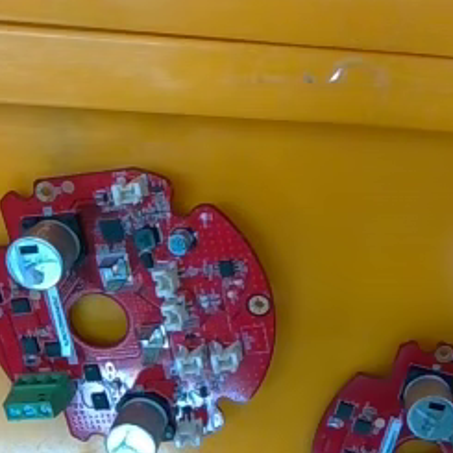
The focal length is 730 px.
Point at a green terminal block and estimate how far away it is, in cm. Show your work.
Position in the image: (50, 394)
Edge pixels: (5, 398), (72, 394)
Apparent span = √((72 - 5)² + (398 - 394)²) = 67 px
Physical span ≈ 1.9 cm
Depth = focal length · physical span / apparent span = 730 · 1.9 / 67 = 20.7 cm
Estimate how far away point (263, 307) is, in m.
0.22
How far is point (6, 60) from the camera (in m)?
0.14
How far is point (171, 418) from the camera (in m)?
0.23
